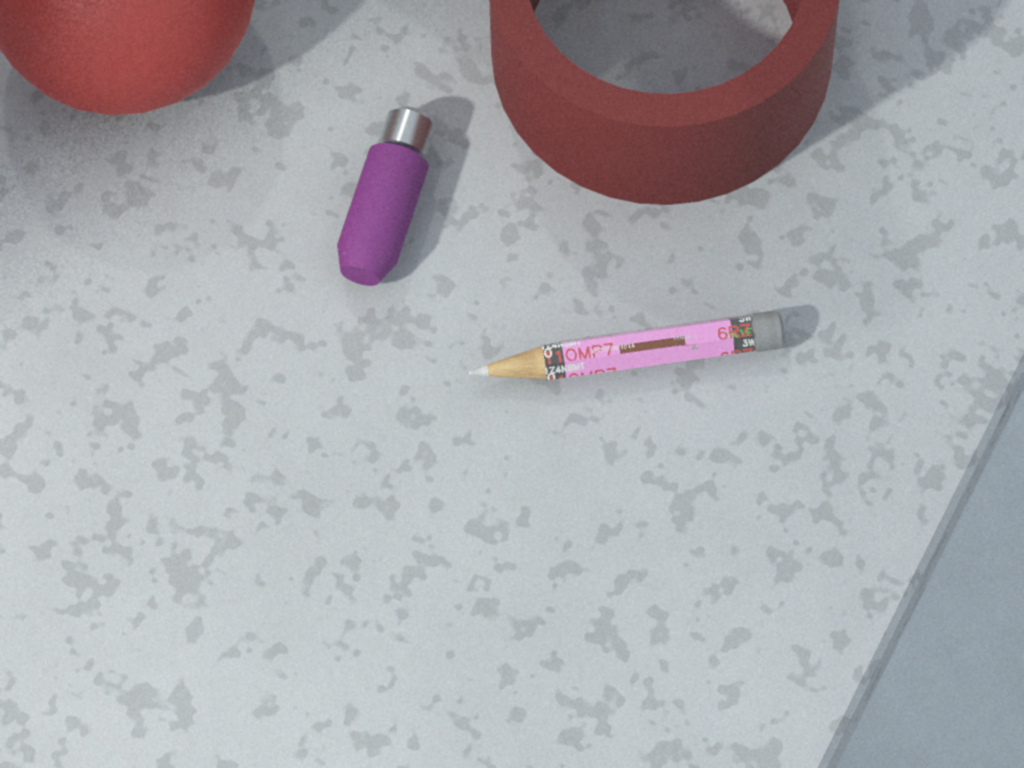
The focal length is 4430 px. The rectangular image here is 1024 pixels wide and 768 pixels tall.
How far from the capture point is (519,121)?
122.5 cm

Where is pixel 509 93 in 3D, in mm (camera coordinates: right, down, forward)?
(-1, -80, 1220)

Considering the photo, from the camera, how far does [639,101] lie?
3.884 ft

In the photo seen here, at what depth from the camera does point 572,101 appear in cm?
118.4

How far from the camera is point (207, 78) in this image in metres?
1.210

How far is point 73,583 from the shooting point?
1.183 m

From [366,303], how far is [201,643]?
0.108 m

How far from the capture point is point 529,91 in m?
1.200

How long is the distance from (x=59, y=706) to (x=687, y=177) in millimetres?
223

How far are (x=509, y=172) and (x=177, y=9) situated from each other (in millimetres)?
108

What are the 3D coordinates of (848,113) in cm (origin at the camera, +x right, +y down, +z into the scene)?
(9.4, -7.5, 123.6)

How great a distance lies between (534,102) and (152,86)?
0.103 meters

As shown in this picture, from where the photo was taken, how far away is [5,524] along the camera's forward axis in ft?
3.903

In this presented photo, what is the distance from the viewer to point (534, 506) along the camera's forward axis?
119.0cm

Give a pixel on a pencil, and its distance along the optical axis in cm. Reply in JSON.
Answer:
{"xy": [643, 348], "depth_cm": 119.7}
